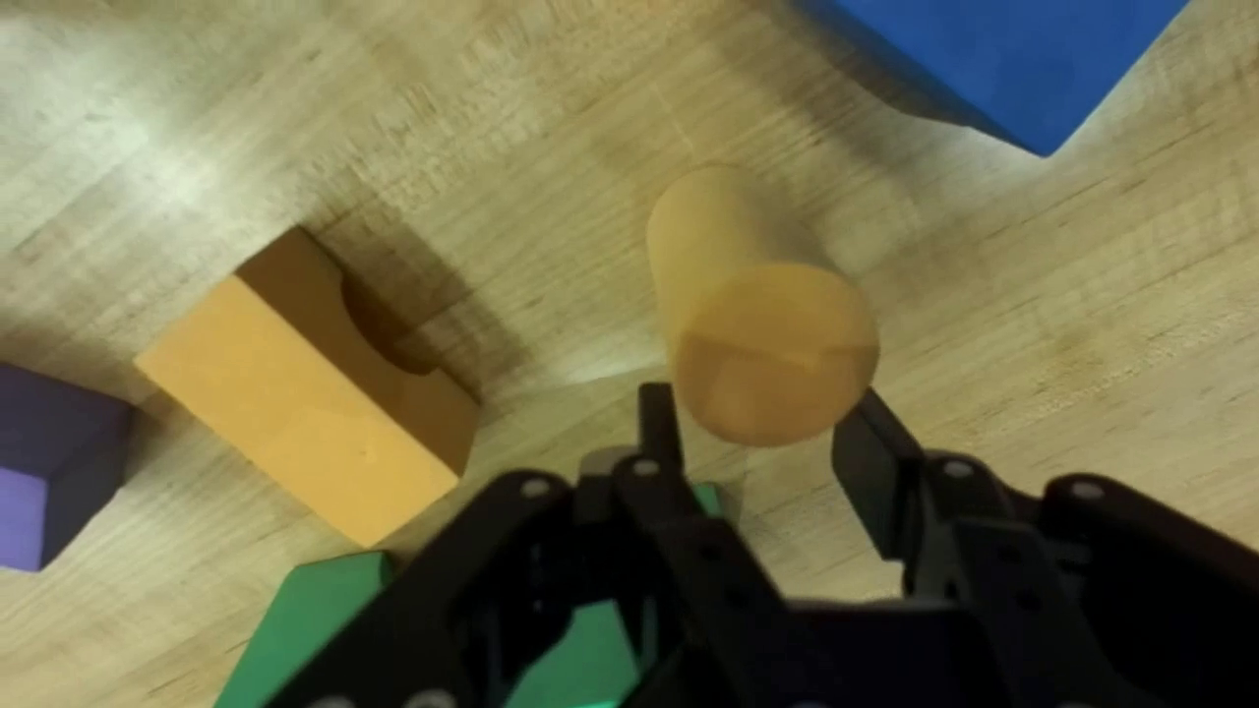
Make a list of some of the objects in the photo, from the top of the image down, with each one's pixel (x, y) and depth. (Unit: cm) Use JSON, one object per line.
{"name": "blue block", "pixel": [1026, 74], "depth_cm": 14.5}
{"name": "orange cylinder block", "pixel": [767, 342], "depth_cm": 13.0}
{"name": "orange arch block", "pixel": [273, 359], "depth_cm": 17.1}
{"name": "purple block", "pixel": [63, 445], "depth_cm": 19.8}
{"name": "green block", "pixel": [314, 602], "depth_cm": 23.1}
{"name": "green block", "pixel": [594, 664], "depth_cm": 18.4}

